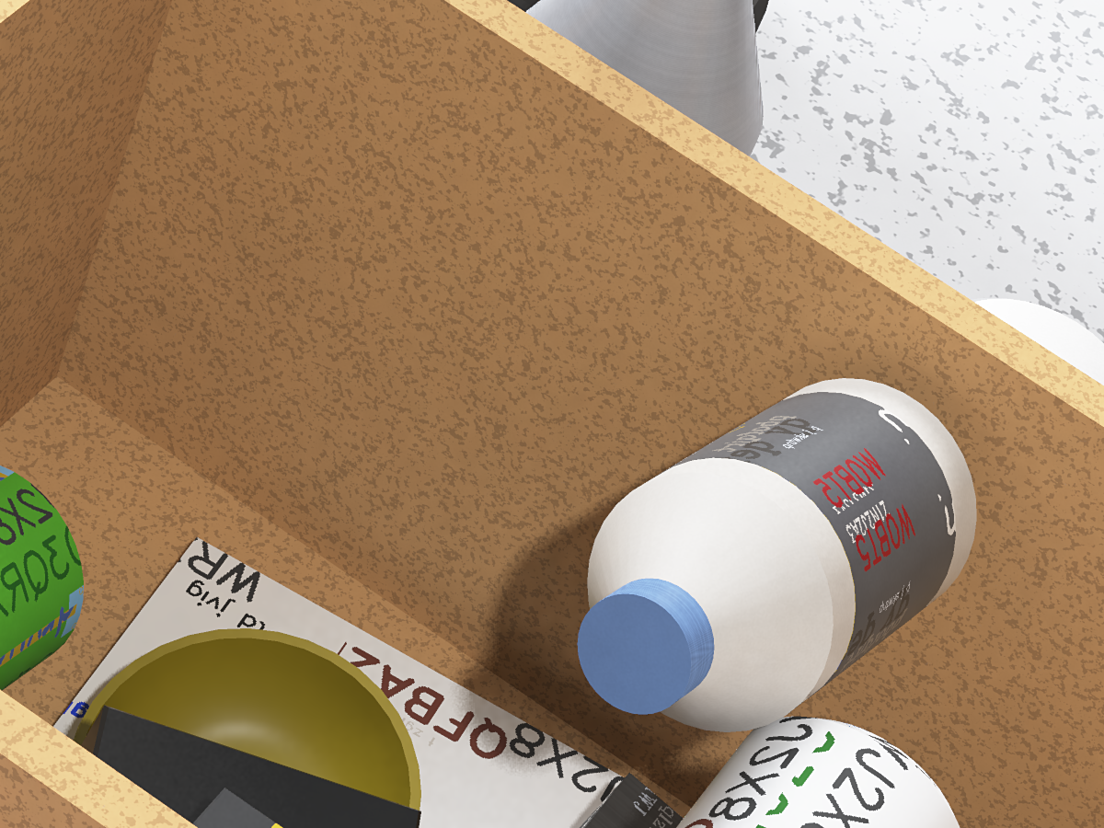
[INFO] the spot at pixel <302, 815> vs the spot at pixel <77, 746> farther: The spot at pixel <302, 815>
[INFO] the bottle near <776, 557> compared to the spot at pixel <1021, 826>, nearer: The bottle near <776, 557>
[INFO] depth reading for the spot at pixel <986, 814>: 1125 mm
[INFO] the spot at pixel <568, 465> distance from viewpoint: 1134 mm
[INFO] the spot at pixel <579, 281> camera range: 1092 mm
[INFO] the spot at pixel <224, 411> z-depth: 1195 mm
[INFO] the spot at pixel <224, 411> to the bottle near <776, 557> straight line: 292 mm
